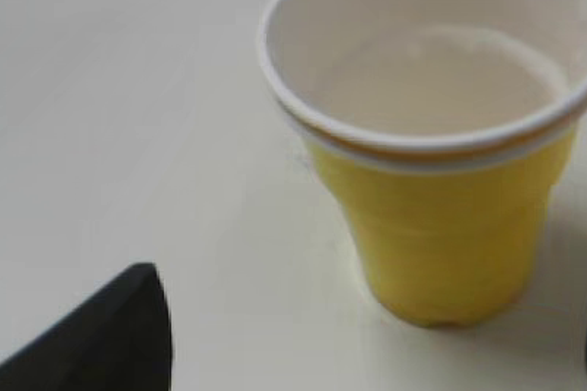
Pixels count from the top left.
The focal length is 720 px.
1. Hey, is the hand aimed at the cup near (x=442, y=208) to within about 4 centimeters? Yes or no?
yes
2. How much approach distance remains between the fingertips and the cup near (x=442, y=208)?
1.8 centimeters
